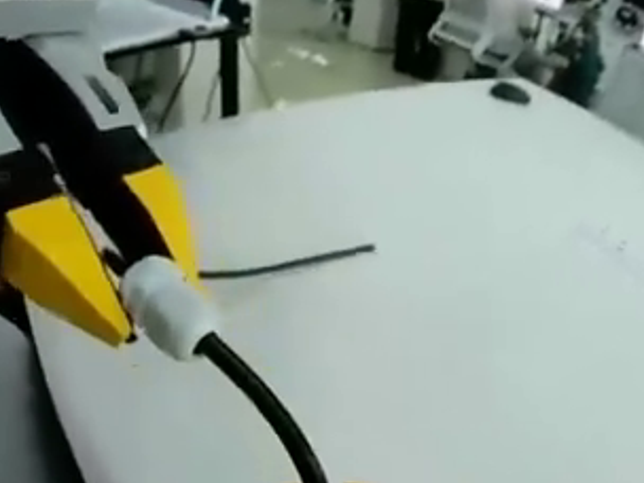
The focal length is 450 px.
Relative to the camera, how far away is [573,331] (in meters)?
0.362

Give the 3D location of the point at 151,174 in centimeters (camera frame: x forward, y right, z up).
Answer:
(14.5, -5.8, 2.3)

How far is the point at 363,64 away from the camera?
3.652 metres

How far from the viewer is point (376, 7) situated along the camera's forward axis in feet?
12.125

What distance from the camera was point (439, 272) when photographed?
16.13 inches

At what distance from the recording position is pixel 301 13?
14.512 ft

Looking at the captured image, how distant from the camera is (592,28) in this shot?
7.062 feet

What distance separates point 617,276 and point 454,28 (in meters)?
2.812

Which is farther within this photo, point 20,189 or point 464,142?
point 464,142

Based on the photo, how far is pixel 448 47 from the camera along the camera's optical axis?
116.93 inches

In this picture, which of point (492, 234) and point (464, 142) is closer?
point (492, 234)

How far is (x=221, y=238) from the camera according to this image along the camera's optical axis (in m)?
0.418

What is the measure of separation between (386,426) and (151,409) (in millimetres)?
157

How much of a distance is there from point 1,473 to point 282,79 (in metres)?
3.271

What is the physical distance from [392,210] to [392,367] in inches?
8.29

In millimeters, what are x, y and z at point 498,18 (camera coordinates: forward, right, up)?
(2515, 1156, 1472)

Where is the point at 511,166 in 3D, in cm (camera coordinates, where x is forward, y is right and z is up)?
(62.1, 28.2, 11.4)

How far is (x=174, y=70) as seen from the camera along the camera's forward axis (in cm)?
195.8

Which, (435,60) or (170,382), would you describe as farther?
(435,60)

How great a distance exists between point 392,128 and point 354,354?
442 mm

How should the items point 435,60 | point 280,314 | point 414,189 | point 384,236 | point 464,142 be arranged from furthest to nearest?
point 435,60
point 464,142
point 414,189
point 384,236
point 280,314

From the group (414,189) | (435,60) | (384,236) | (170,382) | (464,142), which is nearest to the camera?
(170,382)

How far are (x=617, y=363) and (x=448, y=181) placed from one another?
308 millimetres
